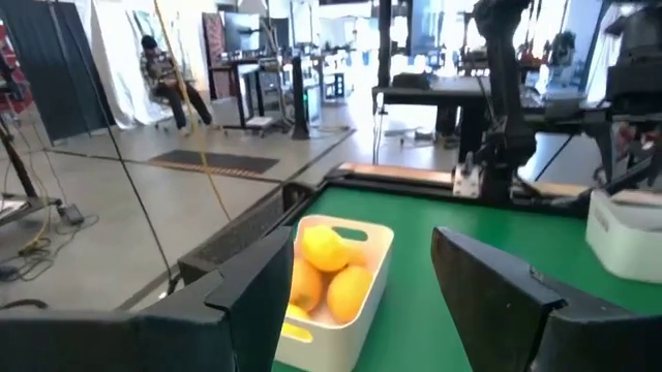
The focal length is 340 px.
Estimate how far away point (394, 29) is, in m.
1.256
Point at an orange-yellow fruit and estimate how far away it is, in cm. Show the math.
Pixel: (325, 251)
Edge pixels: (305, 230), (342, 267)
Size in pixels = sqrt((342 - 305)**2 + (267 - 230)**2) = 52 px
Actual size ~ 6.6 cm
Depth = focal length * actual size / size in pixels = 340 * 6.6 / 52 = 43.2 cm
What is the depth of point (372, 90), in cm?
131.3
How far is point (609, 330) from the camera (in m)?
0.046
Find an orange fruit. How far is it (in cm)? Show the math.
Pixel: (348, 289)
Edge pixels: (335, 318), (358, 266)
Size in pixels = sqrt((358 - 335)**2 + (318 - 266)**2) = 57 px
Actual size ~ 6.7 cm
Depth = focal length * actual size / size in pixels = 340 * 6.7 / 57 = 40.0 cm
